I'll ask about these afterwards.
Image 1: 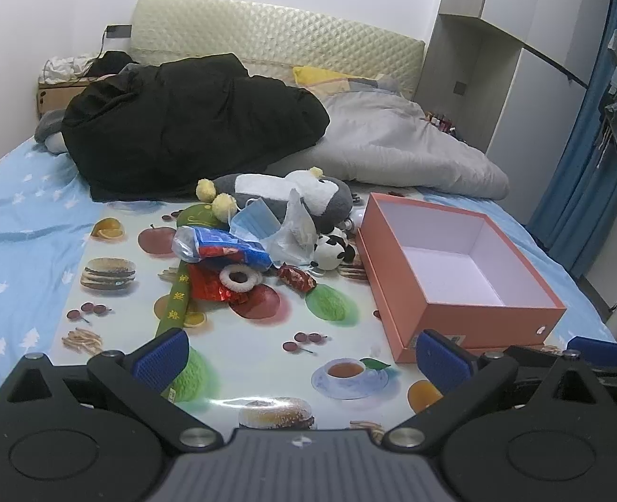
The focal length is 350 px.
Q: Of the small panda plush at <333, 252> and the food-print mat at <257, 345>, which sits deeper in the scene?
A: The small panda plush.
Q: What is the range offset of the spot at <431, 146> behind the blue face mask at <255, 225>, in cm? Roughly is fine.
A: 74 centimetres.
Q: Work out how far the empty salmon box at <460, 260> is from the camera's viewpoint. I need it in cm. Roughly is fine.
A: 79 centimetres.
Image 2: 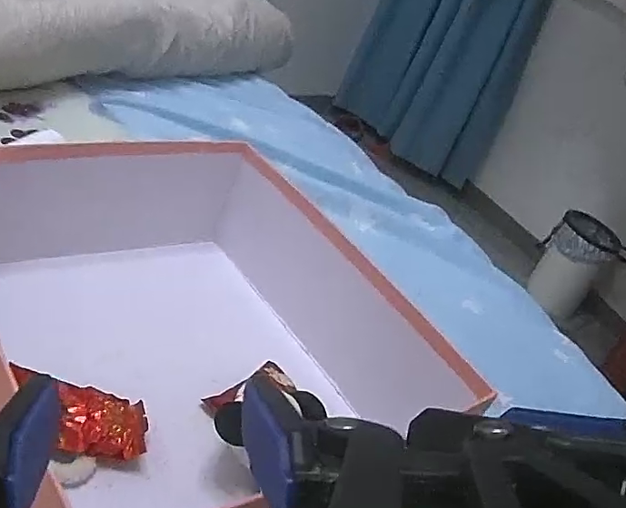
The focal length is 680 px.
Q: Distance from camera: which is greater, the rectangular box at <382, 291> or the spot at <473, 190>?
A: The spot at <473, 190>.
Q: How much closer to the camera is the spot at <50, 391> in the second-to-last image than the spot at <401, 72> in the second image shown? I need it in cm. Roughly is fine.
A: 246 centimetres.
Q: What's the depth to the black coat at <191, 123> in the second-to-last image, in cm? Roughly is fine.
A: 75 centimetres.
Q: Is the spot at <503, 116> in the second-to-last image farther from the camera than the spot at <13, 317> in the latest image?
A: Yes.
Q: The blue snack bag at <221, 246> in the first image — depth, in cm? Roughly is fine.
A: 52 centimetres.
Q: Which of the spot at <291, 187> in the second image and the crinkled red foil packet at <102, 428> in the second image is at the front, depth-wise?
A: The crinkled red foil packet at <102, 428> in the second image.
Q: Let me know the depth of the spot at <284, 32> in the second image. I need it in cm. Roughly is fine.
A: 118 centimetres.
